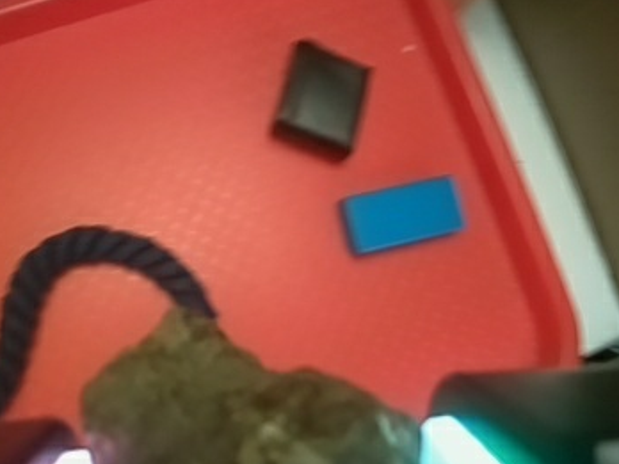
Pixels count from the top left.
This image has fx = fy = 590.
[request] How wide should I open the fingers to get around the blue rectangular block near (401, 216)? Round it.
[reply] 0.03 m.
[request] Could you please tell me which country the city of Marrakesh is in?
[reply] Marrakesh is in Morocco.
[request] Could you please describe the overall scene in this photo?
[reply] A red tray with a raised rim fills most of the view, holding a small dark block, a blue block and a dark twisted cord. A fuzzy, brownish-olive object is blurred at the bottom, close to the camera, near dark gripper parts at the lower edges. Outside the tray on the right are a pale strip and a brownish surface.
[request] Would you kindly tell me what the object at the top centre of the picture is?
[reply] It is a small, dark, rectangular block.
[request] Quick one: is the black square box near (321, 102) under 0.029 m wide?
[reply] No.
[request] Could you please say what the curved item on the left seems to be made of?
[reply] Twisted cord or rope fibre.
